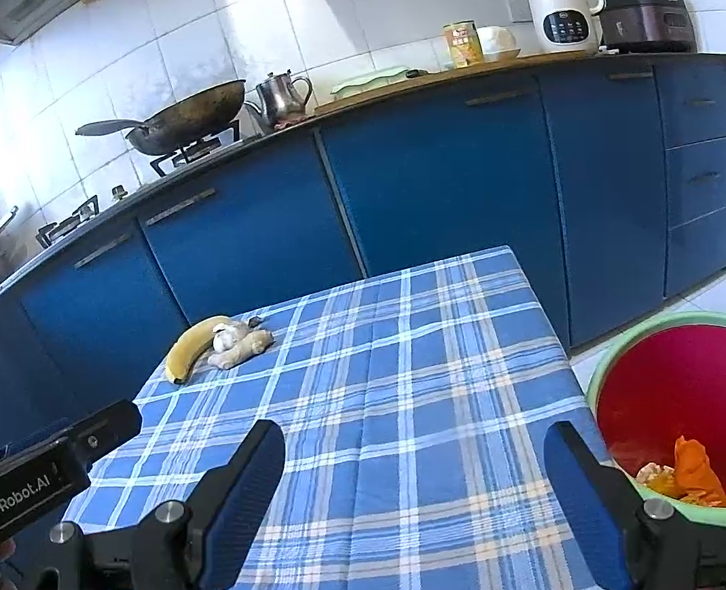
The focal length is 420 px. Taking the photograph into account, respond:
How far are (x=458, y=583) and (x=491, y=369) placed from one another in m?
0.197

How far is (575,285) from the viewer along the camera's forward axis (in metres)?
0.950

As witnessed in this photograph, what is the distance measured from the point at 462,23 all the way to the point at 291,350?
792 mm

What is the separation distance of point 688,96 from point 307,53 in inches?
43.26

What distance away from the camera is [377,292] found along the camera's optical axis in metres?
0.559

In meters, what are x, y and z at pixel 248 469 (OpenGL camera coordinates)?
(-0.029, -0.041, -0.092)

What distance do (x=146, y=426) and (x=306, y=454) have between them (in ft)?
0.852

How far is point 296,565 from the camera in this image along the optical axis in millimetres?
239

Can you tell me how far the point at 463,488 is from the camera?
0.255 m

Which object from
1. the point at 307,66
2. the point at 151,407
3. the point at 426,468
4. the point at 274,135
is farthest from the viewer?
the point at 307,66

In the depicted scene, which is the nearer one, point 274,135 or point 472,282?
point 472,282

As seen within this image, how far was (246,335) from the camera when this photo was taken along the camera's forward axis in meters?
0.543

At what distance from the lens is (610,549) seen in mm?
60

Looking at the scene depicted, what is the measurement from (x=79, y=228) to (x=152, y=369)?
344 mm

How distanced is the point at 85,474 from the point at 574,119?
0.979 metres

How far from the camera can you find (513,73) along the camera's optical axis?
720 millimetres

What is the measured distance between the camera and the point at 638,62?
731 millimetres

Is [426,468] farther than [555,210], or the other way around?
[555,210]

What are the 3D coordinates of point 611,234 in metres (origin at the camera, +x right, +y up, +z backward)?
(0.620, 0.161, -0.910)

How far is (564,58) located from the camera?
27.62 inches

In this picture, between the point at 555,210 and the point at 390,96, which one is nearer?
the point at 390,96

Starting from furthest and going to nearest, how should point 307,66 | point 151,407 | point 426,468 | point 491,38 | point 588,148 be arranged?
1. point 307,66
2. point 491,38
3. point 588,148
4. point 151,407
5. point 426,468

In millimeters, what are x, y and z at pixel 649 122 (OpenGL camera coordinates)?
(701, 452, -801)
